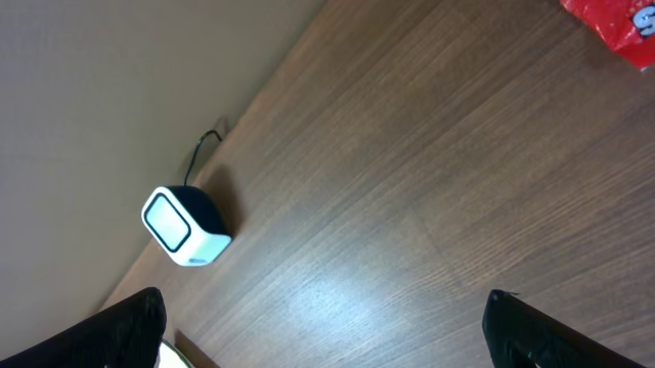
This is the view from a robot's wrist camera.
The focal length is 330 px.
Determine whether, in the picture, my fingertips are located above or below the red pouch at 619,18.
In the picture, the fingertips are below the red pouch at 619,18.
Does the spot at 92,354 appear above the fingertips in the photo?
No.
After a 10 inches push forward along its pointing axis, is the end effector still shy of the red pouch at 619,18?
No.
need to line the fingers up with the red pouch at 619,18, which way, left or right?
From what I can see, right.
